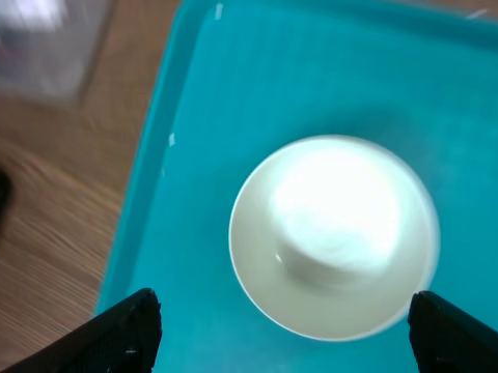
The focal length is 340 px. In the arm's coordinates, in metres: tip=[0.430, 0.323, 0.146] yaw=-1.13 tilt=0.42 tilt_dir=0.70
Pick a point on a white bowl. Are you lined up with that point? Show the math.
White bowl: pixel (334, 232)
Where the gripper would land: (309, 229)
Gap right in the image ≈ 0.019 m
Gap up in the image ≈ -0.002 m
Image right, in the arm's axes = (cos(yaw), sin(yaw)) = (cos(-1.13), sin(-1.13)) = (0.427, -0.904)
Image up, in the arm's axes = (-sin(yaw), cos(yaw)) = (0.904, 0.427)
Move = gap right * image right + gap up * image up = 0.019 * (0.427, -0.904) + (-0.002) * (0.904, 0.427) = (0.006, -0.018) m
Target = tip + move = (0.430, 0.323) + (0.006, -0.018) = (0.436, 0.305) m
Length of the move = sqrt(0.006^2 + (-0.018)^2) = 0.019 m
Lined up (within 0.02 m)? 0.019 < 0.02, so yes
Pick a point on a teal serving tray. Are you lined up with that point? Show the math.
Teal serving tray: pixel (481, 96)
Where the gripper would land: (309, 229)
Gap right in the image ≈ 0.117 m
Gap up in the image ≈ 0.094 m
Image right, in the arm's axes = (cos(yaw), sin(yaw)) = (cos(-1.13), sin(-1.13)) = (0.427, -0.904)
Image up, in the arm's axes = (-sin(yaw), cos(yaw)) = (0.904, 0.427)
Move = gap right * image right + gap up * image up = 0.117 * (0.427, -0.904) + 0.094 * (0.904, 0.427) = (0.135, -0.066) m
Target = tip + move = (0.430, 0.323) + (0.135, -0.066) = (0.565, 0.257) m
Length of the move = sqrt(0.135^2 + (-0.066)^2) = 0.150 m
Lined up (within 0.02 m)? 0.150 >= 0.02, so no
